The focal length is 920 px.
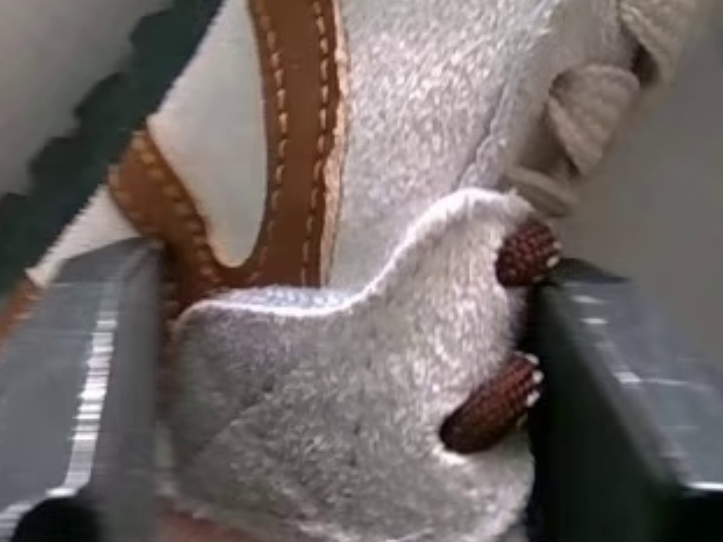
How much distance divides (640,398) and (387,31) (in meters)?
0.041

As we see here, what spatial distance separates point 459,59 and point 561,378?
0.032 m

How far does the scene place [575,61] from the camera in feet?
0.322

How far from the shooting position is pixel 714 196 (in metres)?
0.132

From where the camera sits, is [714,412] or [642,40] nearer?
[714,412]

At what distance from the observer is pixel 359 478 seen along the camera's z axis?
8.3cm

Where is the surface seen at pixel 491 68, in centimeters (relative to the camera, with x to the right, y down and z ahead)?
(1.3, -2.0, 9.1)

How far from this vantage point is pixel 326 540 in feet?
0.281

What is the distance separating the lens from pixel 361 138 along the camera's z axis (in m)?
0.089

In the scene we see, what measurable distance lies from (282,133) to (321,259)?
0.013 m

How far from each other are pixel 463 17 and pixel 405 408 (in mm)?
38

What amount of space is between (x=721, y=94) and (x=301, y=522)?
0.089 m

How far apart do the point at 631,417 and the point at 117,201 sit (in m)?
0.059

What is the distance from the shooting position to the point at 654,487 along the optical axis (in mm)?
67

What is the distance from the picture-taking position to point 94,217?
10.3 cm

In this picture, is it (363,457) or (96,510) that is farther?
(363,457)

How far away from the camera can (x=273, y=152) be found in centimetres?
9.0

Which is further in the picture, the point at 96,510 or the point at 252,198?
the point at 252,198

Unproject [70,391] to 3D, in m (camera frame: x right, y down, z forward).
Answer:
(-0.022, 0.009, 0.068)

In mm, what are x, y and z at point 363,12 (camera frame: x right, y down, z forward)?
(0, -25, 88)

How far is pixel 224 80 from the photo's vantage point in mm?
92
